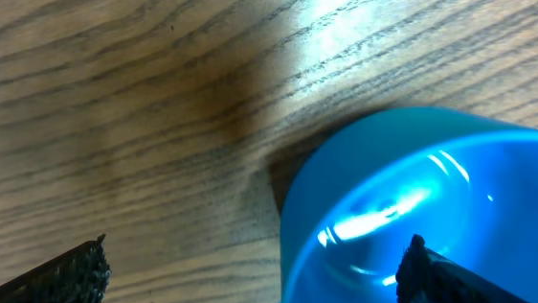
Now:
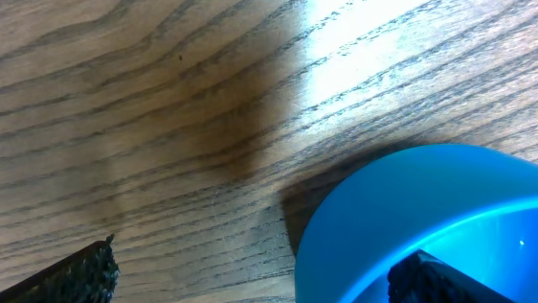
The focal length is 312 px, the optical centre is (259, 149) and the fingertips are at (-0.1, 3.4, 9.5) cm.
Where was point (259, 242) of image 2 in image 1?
[247, 206]
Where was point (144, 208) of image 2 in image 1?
[139, 173]
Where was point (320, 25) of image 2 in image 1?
out of view
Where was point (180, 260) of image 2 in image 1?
[174, 223]
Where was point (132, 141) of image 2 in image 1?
[128, 108]
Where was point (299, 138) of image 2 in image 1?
[284, 105]
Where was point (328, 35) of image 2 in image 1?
[310, 6]
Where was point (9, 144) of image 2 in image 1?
[12, 111]
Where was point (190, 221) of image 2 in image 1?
[183, 185]
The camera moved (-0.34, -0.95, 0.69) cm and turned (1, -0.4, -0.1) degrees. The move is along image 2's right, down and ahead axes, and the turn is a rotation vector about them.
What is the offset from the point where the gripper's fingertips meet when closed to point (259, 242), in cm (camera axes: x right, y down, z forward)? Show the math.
Same point in image 1: (247, 206)
Lens distortion: small
With the camera's turn undone = (247, 206) rotated by (-1, 0.4, 0.1) degrees = (249, 212)
Parallax in y = 212 − 242 = -30 px
Pixels from centre = 212 − 149 = 63 px
Depth = (focal length × move down − pixels from centre × move ahead) ÷ parallax = (312 × (-0.95) − 63 × 0.69) ÷ (-30) = (-296.4 − 43.47) ÷ (-30) = -339.87 ÷ (-30) = 11.3 cm
Right of the camera = (x − centre x) × depth ÷ focal length = (259 − 259) × 11.3 ÷ 312 = 0.0 cm
Down from the camera = (y − centre y) × depth ÷ focal length = (242 − 149) × 11.3 ÷ 312 = 3.4 cm
Offset = (right, down, depth) − fingertips = (0.0, 3.4, 11.3) − (-0.1, 3.4, 9.5) = (0.1, 0.0, 1.8) cm
Would closing now pinch that exact spot? no
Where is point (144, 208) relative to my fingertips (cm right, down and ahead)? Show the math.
Same point in image 1: (139, 173)
Lens distortion: small
With the camera's turn undone = (139, 173) rotated by (-1, 0.4, 0.1) degrees = (141, 178)
Parallax in y = 178 − 208 = -30 px
Pixels from centre = 178 − 149 = 29 px
Depth = (focal length × move down − pixels from centre × move ahead) ÷ parallax = (312 × (-0.95) − 29 × 0.69) ÷ (-30) = (-296.4 − 20.01) ÷ (-30) = -316.41 ÷ (-30) = 10.5 cm
Right of the camera = (x − centre x) × depth ÷ focal length = (144 − 259) × 10.5 ÷ 312 = -3.9 cm
Down from the camera = (y − centre y) × depth ÷ focal length = (208 − 149) × 10.5 ÷ 312 = 2.0 cm
Offset = (right, down, depth) − fingertips = (-3.9, 2.0, 10.5) − (-0.1, 3.4, 9.5) = (-3.8, -1.4, 1.0) cm
Would closing now pinch that exact spot? maybe
